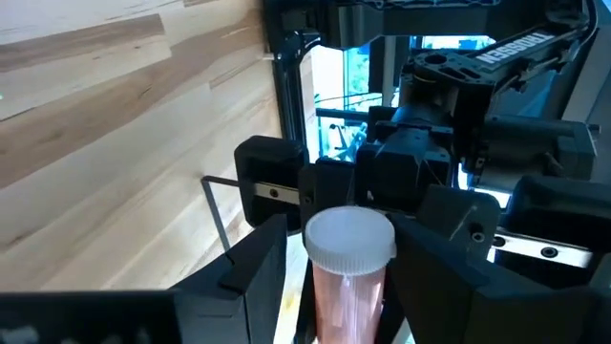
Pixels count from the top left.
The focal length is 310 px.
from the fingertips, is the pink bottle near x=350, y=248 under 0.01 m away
no
